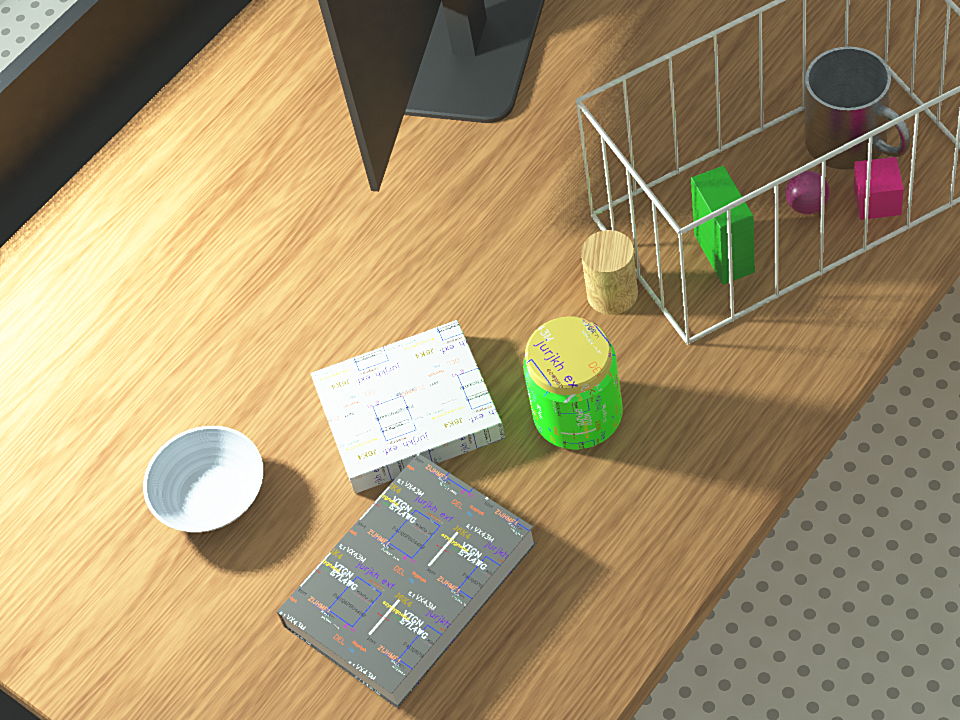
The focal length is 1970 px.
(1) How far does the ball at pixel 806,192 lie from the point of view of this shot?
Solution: It's roughly 1.91 meters from the lens.
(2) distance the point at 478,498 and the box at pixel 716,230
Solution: roughly 0.34 meters
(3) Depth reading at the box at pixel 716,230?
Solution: Looks like 1.85 meters.
